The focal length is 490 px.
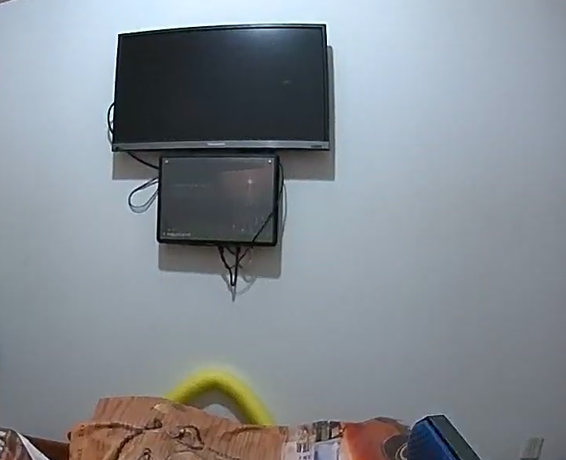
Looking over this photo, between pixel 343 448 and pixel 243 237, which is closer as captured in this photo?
pixel 343 448

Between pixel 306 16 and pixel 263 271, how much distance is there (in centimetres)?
91.6

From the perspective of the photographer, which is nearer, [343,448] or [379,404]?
[343,448]

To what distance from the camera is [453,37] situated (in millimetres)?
1611

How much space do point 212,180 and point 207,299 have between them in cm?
40.1

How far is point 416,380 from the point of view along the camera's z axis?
5.185ft

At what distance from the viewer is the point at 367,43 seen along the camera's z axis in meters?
1.623

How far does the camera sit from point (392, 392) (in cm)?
158.4

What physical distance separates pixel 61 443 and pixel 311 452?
23.68 inches

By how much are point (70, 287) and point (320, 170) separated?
97.7cm

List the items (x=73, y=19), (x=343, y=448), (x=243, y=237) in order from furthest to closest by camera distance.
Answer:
1. (x=73, y=19)
2. (x=243, y=237)
3. (x=343, y=448)

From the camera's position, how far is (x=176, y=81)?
1.571 m

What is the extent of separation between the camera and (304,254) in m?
1.607

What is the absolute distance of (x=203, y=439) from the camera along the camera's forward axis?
0.863 metres

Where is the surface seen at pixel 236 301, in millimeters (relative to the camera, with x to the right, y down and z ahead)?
(-155, 237, 1614)

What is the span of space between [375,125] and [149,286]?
94.8cm

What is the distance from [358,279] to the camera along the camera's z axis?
159.8 centimetres

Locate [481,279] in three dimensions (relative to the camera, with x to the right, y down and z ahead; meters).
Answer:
(0.689, 0.151, 1.581)

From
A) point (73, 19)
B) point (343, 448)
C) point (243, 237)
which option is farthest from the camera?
point (73, 19)

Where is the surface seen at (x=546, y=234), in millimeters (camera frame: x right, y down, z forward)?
(953, -8, 1577)

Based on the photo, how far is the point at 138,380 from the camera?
1617 millimetres

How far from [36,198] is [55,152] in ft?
0.610
